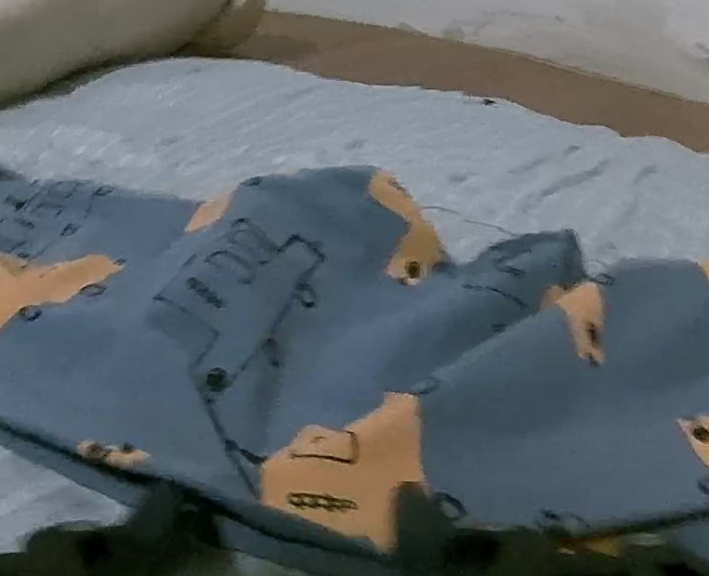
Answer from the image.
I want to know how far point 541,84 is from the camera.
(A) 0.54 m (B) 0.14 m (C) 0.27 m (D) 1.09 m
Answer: D
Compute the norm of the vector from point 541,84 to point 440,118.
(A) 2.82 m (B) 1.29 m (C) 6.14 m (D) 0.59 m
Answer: D
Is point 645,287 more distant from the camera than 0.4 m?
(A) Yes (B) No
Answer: B
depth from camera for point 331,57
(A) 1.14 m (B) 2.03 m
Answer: A
